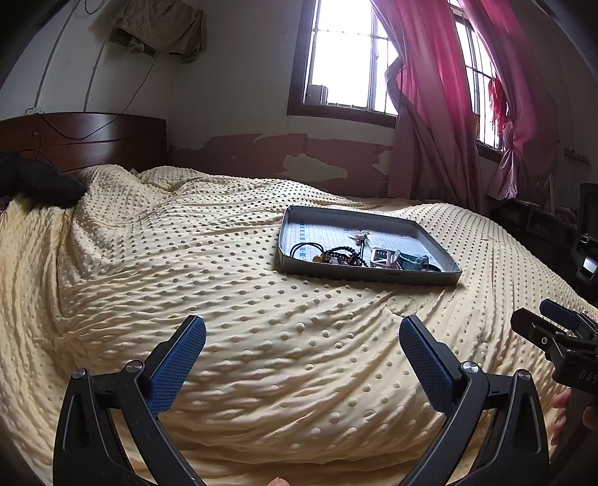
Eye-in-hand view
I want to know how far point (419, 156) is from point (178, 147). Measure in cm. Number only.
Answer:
154.3
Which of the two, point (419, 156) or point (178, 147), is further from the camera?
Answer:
point (178, 147)
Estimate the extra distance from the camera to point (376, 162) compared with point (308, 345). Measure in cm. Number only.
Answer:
97.0
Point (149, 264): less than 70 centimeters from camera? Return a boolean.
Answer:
True
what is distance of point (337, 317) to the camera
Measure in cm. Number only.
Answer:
26.5
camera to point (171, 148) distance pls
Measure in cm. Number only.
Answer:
130.6
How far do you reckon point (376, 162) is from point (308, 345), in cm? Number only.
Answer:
122.4
